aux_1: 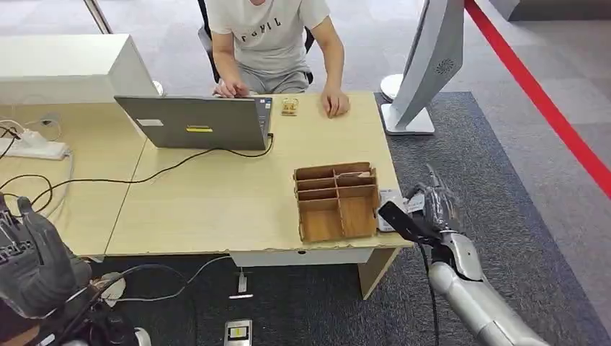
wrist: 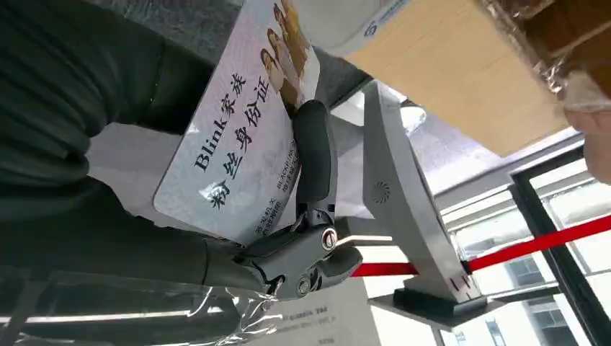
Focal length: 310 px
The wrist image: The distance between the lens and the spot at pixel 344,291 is 3.2 meters.
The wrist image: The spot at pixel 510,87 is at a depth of 0.4 meters.
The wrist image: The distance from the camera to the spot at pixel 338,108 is 1.5 meters.
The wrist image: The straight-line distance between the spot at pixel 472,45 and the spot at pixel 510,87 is 0.1 meters.
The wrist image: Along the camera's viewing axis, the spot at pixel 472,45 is 0.3 meters out.
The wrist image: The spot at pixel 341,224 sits 3.4 meters from the camera.
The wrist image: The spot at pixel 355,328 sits 3.1 meters from the camera.
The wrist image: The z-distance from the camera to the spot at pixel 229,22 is 1.0 meters.
